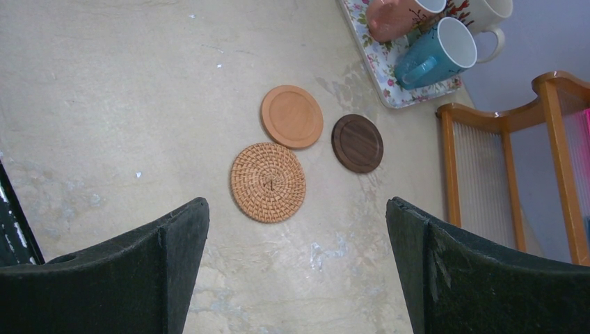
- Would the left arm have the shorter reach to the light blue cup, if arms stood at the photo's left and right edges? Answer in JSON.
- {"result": "no"}
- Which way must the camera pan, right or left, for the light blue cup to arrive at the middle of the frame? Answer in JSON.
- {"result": "right"}
